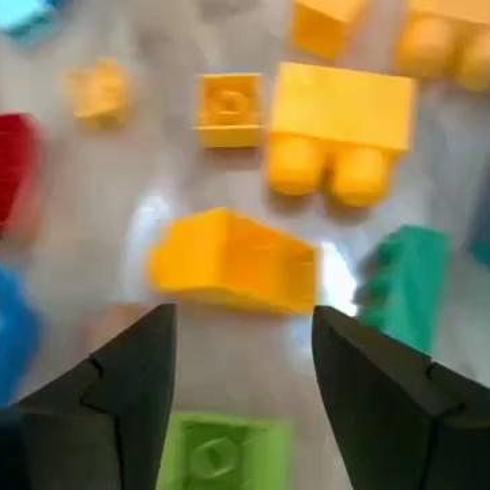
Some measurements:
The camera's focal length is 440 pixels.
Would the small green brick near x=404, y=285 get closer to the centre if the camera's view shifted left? No
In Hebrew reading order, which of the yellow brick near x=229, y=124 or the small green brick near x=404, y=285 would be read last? The yellow brick
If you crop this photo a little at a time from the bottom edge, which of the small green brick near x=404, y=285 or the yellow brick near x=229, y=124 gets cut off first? The small green brick
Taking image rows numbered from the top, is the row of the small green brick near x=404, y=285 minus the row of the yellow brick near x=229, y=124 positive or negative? Positive
